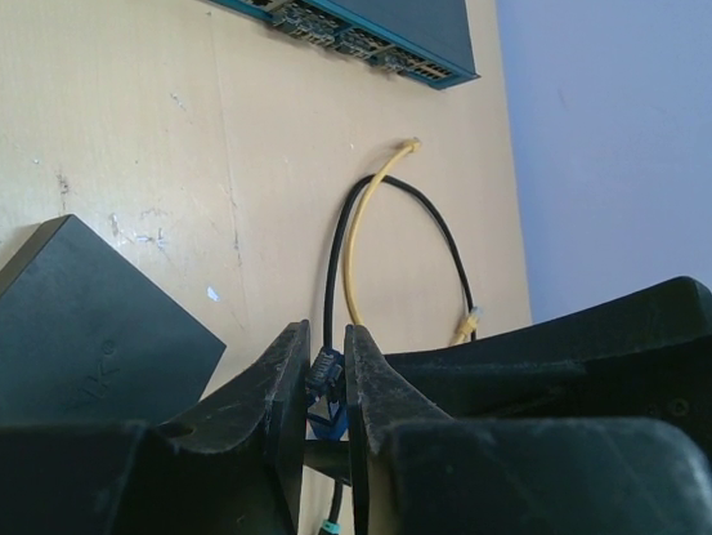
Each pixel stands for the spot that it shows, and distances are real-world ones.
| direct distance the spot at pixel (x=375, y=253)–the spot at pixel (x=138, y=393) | 25.2 centimetres |
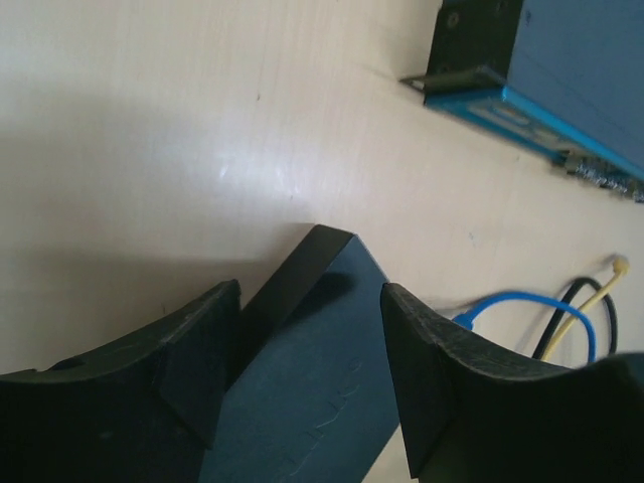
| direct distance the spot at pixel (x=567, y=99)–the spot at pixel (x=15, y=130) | 22.6 centimetres |
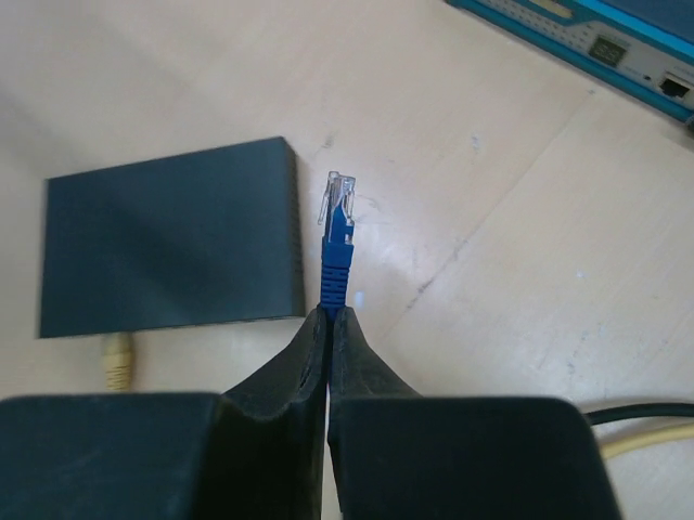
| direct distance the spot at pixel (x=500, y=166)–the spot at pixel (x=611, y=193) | 5.6 centimetres |
